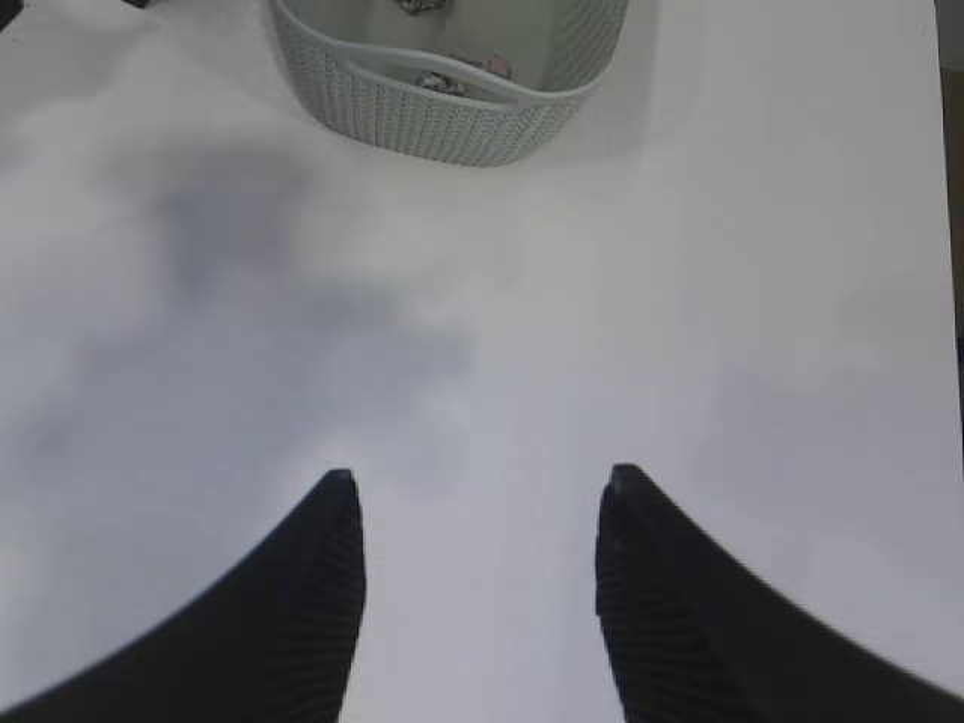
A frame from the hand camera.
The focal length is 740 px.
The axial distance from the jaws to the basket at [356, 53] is 0.204 meters.
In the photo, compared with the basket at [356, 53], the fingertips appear lower.
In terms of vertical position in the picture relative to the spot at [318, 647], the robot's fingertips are further up.
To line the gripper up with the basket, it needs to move 0.042 meters to the left.
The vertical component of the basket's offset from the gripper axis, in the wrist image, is 0.053 meters up.
